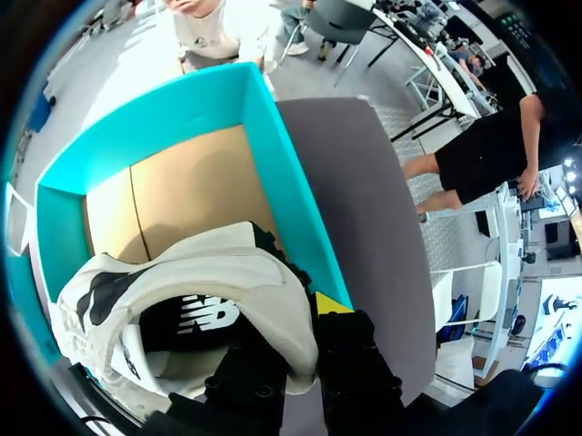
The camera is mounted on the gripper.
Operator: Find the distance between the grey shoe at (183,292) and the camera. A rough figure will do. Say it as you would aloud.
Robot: sixty-five millimetres
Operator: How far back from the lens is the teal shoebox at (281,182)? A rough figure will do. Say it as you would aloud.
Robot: one hundred ninety-seven millimetres
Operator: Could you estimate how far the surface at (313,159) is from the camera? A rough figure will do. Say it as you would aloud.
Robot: three hundred twenty-six millimetres
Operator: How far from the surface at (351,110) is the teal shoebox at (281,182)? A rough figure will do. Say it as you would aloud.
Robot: three hundred four millimetres
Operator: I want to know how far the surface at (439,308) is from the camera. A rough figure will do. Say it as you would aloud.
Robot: nine hundred twenty-four millimetres
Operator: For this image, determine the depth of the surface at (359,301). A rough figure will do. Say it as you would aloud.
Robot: three hundred twenty-five millimetres
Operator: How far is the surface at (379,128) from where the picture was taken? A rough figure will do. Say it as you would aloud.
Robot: three hundred ninety-one millimetres
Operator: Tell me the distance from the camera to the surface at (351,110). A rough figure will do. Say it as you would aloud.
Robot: three hundred seventy millimetres
